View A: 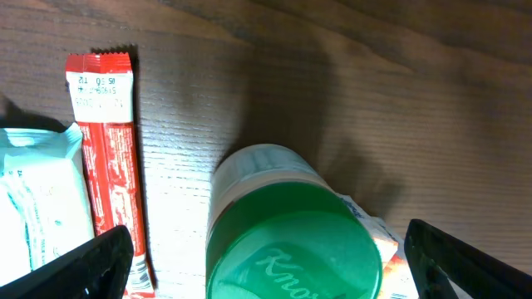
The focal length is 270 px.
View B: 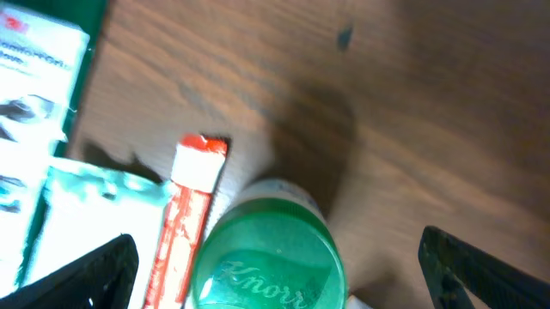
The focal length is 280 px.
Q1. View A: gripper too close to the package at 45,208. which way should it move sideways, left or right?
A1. Right.

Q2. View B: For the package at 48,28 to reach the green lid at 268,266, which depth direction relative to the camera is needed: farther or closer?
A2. Closer.

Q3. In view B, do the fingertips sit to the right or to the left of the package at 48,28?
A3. Right.

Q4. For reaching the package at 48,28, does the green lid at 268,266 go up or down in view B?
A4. Up.

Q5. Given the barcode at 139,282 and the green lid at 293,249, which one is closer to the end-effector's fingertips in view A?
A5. The green lid.

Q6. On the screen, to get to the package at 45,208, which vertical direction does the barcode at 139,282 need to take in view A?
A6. Up.

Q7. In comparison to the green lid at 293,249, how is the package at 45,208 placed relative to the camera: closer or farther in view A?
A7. Farther.

